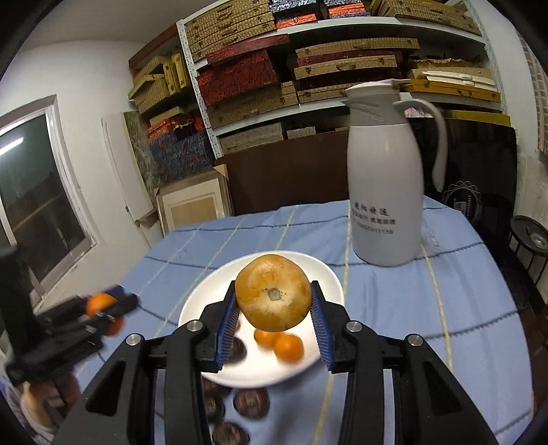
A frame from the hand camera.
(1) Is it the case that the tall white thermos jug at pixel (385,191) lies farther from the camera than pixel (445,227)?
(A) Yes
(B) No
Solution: B
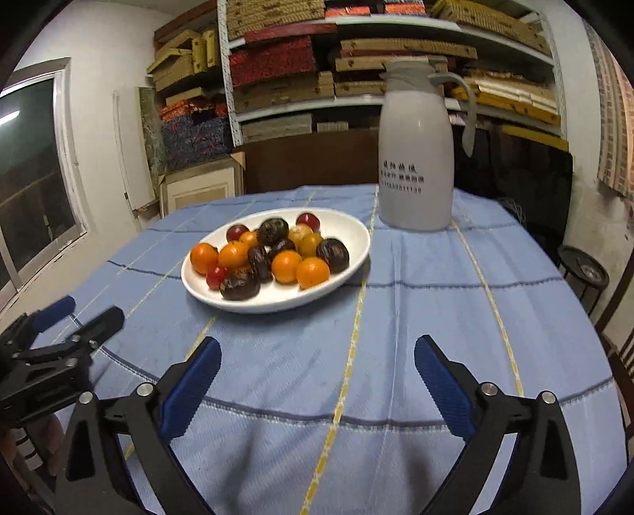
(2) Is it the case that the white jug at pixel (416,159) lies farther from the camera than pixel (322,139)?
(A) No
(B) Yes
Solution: A
